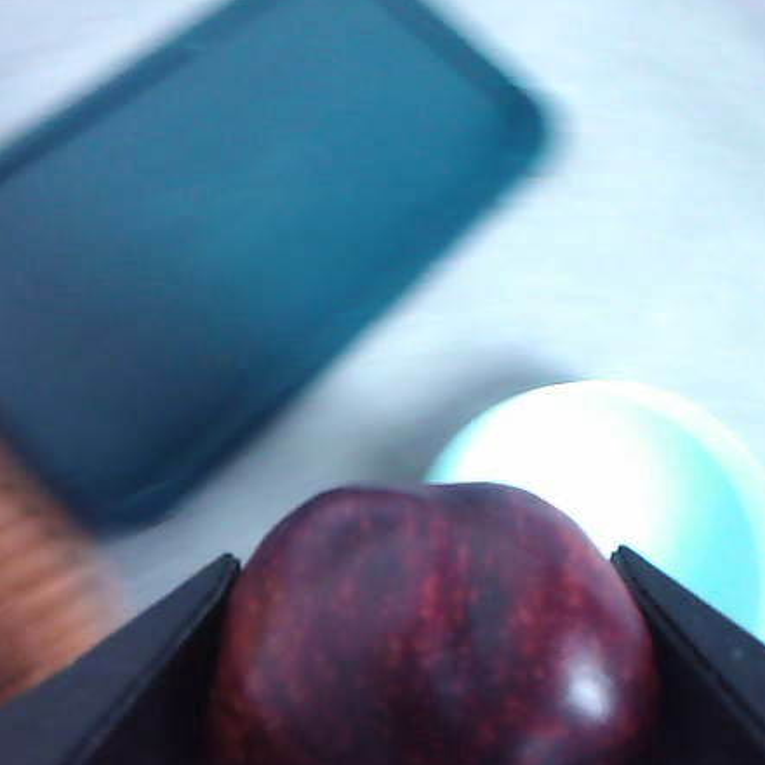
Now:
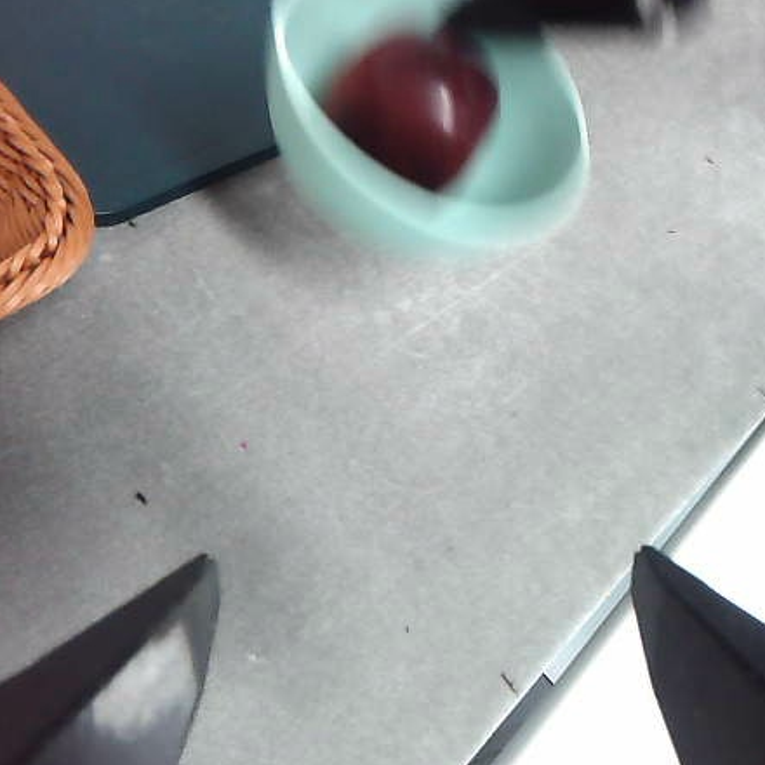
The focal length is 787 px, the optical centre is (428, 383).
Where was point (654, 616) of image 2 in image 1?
on the gripper
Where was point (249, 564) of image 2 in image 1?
out of view
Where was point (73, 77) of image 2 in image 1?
[98, 337]
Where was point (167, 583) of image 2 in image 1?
on the gripper
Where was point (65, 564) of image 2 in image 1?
out of view
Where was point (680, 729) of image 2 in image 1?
on the gripper
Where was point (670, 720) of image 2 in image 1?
on the gripper
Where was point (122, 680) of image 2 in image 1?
on the gripper
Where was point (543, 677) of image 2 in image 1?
out of view
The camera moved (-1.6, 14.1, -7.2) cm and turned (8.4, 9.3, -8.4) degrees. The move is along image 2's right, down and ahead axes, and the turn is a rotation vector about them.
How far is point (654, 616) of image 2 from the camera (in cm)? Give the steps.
Match in image 1: it moves with the camera, so can't triangulate
Depth by eye ≈ 10.9 cm
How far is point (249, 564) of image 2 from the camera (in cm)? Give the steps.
Match in image 1: out of view, so can't triangulate
Depth by eye ≈ 30.0 cm
